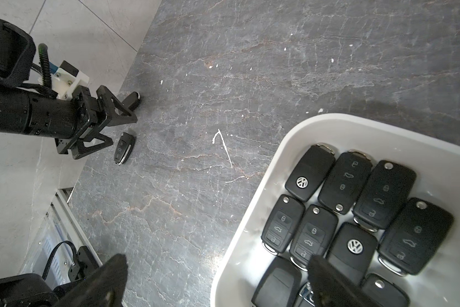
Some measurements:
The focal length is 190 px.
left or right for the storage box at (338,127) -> right
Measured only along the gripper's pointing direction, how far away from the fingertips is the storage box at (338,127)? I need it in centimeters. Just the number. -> 12.1
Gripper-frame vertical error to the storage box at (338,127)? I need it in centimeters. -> 2.7 up
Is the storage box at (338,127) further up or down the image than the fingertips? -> up
